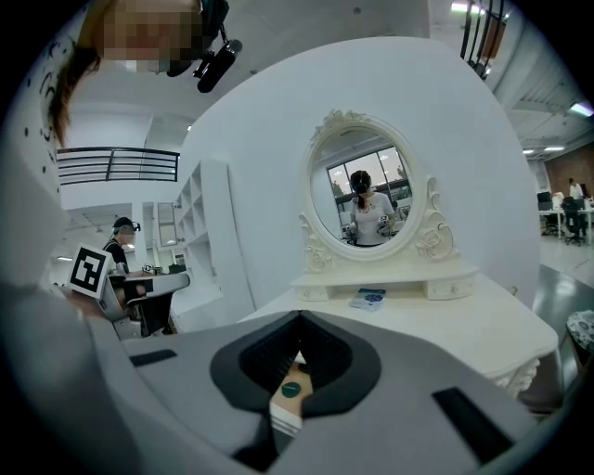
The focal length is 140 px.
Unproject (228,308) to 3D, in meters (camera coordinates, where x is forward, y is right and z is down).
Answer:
(0.962, -0.540, 0.529)

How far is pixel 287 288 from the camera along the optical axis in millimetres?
892

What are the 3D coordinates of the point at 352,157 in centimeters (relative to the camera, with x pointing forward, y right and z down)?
(56.6, 24.7, -38.2)

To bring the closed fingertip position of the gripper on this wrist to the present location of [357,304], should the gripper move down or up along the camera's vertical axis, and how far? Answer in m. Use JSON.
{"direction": "down", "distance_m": 0.185}

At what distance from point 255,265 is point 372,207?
882 mm

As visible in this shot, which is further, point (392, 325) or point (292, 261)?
point (292, 261)

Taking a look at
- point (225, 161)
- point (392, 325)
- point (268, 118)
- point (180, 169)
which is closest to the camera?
point (392, 325)

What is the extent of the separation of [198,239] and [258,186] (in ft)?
2.668

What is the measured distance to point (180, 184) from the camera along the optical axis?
2.246m

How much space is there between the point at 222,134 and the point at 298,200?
4.165ft

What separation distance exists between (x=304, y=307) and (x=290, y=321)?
1.723ft

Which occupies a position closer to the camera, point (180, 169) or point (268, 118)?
point (268, 118)

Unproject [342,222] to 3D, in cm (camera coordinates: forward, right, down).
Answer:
(63.4, 20.3, -8.5)

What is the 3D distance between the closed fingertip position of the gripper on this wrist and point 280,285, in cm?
86.1

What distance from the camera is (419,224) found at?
42.6 centimetres

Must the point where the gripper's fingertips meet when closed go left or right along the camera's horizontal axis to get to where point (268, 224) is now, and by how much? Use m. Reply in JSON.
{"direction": "left", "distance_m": 0.189}

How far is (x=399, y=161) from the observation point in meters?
0.460

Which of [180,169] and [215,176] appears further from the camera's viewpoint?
[180,169]

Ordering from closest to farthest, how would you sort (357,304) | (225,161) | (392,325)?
1. (392,325)
2. (357,304)
3. (225,161)

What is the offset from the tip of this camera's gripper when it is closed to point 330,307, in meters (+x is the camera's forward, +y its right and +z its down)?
(0.409, 0.135, 0.213)

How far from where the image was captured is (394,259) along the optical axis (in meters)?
0.491

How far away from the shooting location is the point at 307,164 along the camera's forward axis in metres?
0.651

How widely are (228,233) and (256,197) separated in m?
0.387

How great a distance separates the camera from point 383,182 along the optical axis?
51.7 cm

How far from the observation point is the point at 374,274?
19.93 inches

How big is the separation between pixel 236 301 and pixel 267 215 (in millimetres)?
734

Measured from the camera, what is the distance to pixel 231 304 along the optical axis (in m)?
0.985
